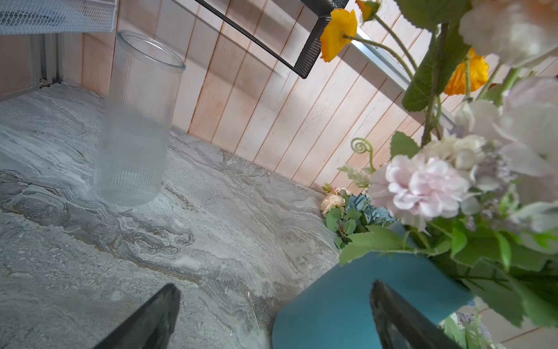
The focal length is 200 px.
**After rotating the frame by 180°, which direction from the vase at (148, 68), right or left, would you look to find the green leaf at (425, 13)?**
left

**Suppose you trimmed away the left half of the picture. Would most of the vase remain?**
no

